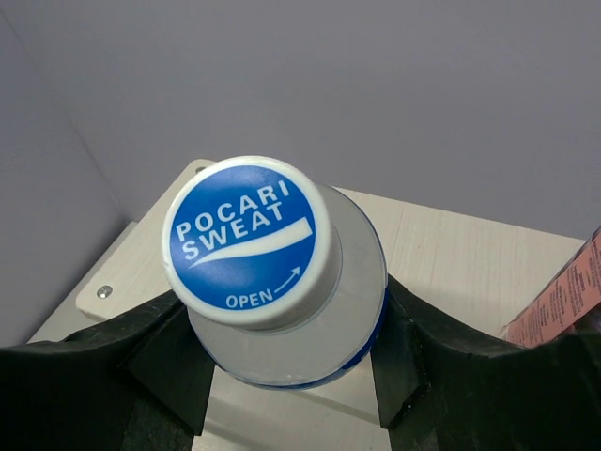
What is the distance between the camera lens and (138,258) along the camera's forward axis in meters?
0.323

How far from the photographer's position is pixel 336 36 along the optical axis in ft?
1.294

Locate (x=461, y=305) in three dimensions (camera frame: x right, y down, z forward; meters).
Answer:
(0.118, 0.063, 0.282)

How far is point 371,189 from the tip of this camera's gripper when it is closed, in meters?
0.406

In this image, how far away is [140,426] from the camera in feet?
0.247

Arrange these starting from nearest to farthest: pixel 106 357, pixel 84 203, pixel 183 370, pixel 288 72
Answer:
pixel 106 357 < pixel 183 370 < pixel 288 72 < pixel 84 203

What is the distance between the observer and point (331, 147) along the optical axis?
1.656 feet

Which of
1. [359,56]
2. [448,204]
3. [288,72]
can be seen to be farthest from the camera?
[448,204]

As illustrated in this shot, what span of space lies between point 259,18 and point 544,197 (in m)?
0.401

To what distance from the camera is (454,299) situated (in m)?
0.286

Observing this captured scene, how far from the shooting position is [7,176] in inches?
22.41

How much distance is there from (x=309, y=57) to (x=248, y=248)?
402 millimetres

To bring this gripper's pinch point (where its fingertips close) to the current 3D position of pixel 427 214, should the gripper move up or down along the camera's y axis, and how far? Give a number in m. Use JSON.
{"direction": "up", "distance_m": 0.027}

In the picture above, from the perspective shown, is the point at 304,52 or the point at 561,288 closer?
the point at 561,288

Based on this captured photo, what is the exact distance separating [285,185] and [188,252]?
0.077 feet

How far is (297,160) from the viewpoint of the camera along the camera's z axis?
54.2cm

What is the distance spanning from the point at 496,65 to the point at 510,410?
0.401 m

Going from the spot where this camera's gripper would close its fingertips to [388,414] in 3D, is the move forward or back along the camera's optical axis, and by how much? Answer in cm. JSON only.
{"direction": "back", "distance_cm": 5.2}

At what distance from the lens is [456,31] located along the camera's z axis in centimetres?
35.3

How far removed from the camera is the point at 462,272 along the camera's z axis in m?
0.303

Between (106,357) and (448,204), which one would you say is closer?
(106,357)

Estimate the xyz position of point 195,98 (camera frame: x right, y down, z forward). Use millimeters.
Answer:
(-159, -178, 520)

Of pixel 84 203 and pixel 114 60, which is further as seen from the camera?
pixel 84 203

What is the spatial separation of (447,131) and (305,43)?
19.2cm

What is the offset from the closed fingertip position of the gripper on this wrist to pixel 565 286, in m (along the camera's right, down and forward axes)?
(0.134, 0.013, 0.032)

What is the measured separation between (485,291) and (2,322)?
73.4 centimetres

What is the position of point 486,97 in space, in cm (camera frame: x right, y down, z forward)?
(19.0, -13.4, 38.9)
